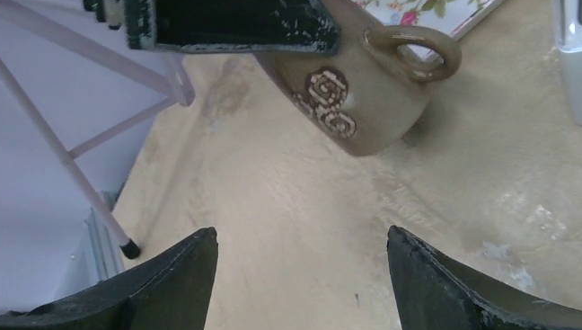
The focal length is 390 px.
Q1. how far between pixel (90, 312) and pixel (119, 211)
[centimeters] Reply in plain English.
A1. Pixel (90, 312) and pixel (119, 211) sit about 58.3 centimeters from each other.

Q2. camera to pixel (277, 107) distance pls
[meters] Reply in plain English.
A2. Looking through the camera, pixel (277, 107) is about 0.365 meters away.

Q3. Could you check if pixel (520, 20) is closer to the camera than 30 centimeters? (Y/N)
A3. Y.

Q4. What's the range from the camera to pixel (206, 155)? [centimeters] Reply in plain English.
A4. The distance from the camera to pixel (206, 155) is 44.3 centimeters.

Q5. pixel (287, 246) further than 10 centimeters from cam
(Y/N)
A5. Y.

